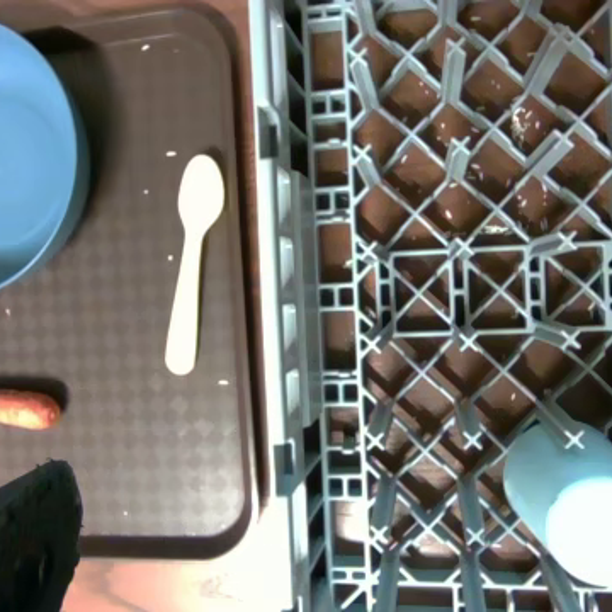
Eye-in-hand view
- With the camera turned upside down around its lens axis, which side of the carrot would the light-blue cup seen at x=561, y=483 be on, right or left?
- left
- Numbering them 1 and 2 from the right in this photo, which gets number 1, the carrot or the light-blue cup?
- the light-blue cup
